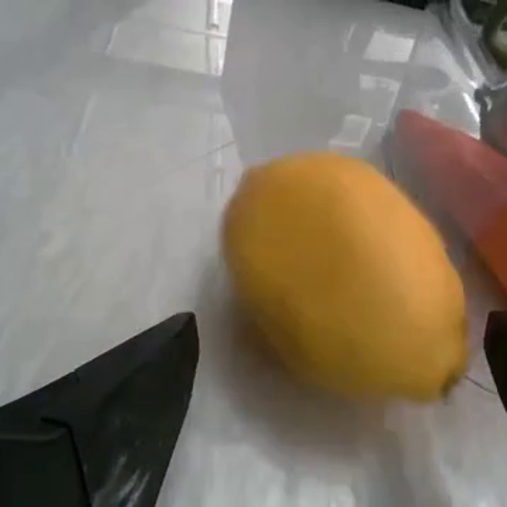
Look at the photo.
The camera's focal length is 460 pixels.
[INFO] EE-frame delta to the yellow lemon seen at <344, 275>: 0.1 centimeters to the right, 1.3 centimeters up, 0.5 centimeters forward.
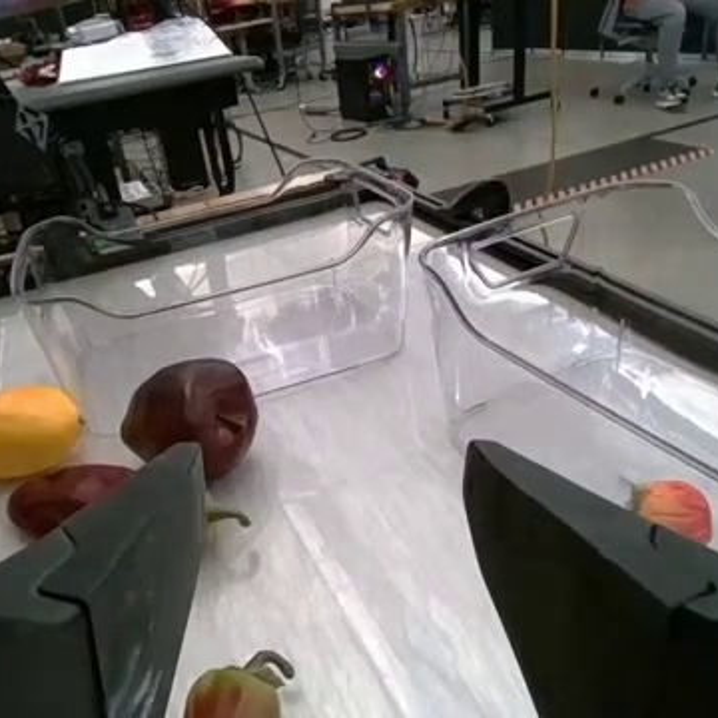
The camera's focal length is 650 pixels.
[INFO] EE-frame delta to the small orange-red fruit: 16.6 centimeters to the right, 10.5 centimeters down, 15.0 centimeters forward.
